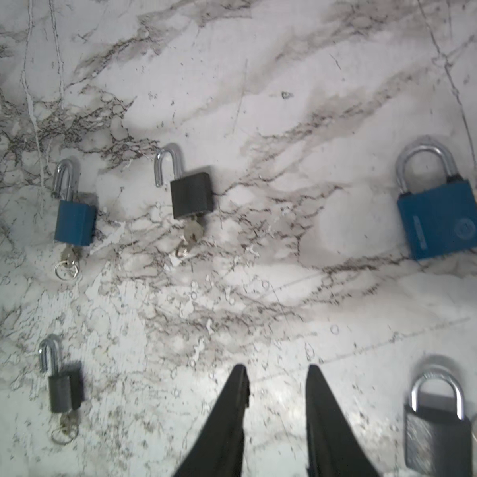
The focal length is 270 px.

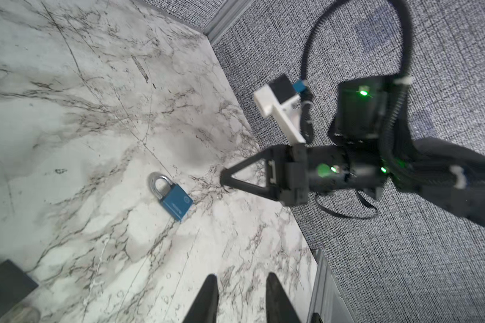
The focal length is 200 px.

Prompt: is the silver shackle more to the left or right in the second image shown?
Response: Left

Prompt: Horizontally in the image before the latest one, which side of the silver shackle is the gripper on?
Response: Left

